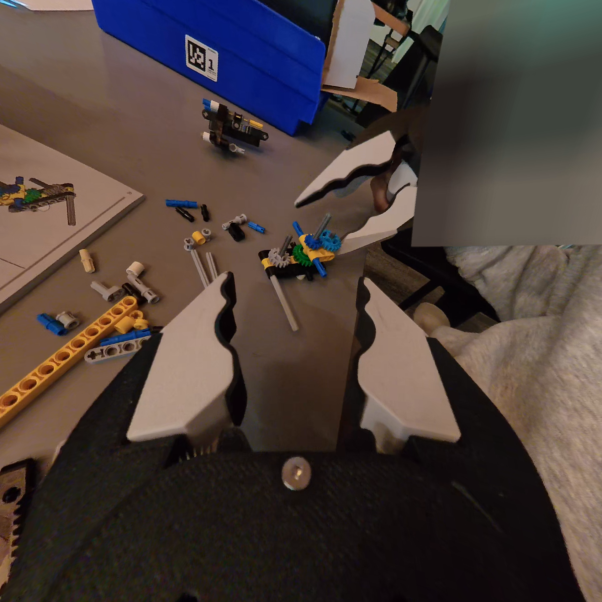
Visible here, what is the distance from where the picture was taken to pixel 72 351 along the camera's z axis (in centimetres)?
12.9

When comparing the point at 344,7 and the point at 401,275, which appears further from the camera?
the point at 401,275

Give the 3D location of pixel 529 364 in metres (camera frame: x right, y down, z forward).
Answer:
(0.162, 0.045, 0.179)

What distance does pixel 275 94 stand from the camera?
0.32 metres

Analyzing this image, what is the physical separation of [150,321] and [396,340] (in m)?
0.14

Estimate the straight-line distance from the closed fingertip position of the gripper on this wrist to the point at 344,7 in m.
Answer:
0.34

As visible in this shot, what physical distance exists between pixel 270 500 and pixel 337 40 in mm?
435

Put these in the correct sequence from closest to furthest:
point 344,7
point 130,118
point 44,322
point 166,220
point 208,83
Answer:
point 44,322 → point 166,220 → point 130,118 → point 344,7 → point 208,83

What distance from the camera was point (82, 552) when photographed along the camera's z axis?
4.2 cm

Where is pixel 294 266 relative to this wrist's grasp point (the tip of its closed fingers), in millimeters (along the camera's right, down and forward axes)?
(-5, -14, 54)

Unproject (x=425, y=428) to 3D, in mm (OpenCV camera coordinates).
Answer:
(31, 32, 62)

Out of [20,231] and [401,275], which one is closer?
[20,231]

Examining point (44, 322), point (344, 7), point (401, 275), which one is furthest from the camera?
point (401, 275)

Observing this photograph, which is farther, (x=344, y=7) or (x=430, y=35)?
(x=430, y=35)

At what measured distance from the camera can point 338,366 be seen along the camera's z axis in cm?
19.0

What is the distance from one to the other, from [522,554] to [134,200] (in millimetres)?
256

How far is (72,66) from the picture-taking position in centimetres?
25.8

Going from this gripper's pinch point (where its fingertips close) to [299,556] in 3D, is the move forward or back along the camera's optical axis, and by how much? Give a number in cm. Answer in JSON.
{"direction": "back", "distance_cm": 11.2}

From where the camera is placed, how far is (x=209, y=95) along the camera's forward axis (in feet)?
1.08

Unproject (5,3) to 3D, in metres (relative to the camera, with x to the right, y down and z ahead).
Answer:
(-0.315, -0.318, 0.270)

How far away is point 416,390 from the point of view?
2.81 inches

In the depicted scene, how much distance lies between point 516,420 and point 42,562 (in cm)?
20.5

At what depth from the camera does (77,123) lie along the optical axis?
0.22 metres

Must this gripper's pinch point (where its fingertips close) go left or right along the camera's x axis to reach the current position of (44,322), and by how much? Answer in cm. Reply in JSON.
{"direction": "left", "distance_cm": 13.5}

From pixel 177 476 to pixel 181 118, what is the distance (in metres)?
0.35

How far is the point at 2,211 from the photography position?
155 millimetres

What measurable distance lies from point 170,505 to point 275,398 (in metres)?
0.12
